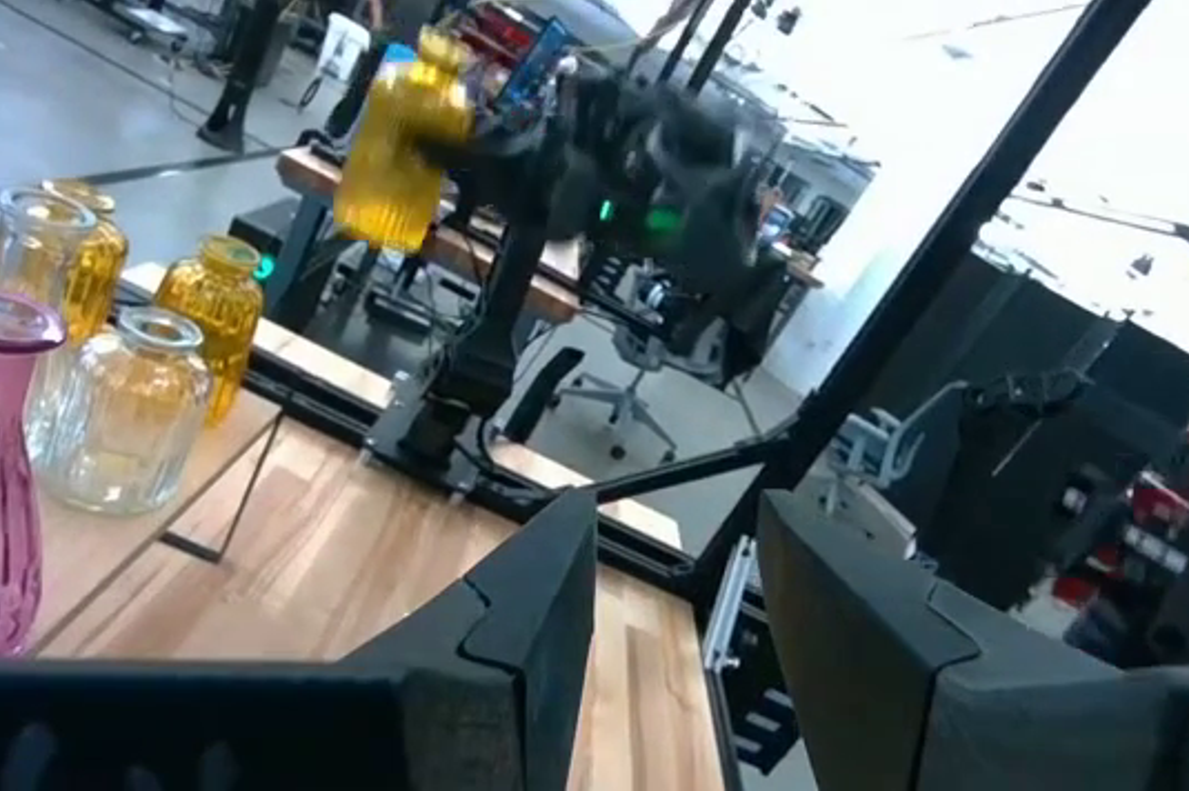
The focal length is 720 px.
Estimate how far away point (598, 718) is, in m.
0.624
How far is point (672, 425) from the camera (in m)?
3.829
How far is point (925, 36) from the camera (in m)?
4.395
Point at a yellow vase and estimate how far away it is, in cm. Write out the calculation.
Location: (387, 192)
Opposite edges: (366, 238), (449, 39)
Span in pixels = sqrt((449 - 366)^2 + (238 - 39)^2) = 216 px
Physical span: about 13.4 cm
Distance from the camera = focal length * physical span / span in pixels = 720 * 13.4 / 216 = 44.7 cm
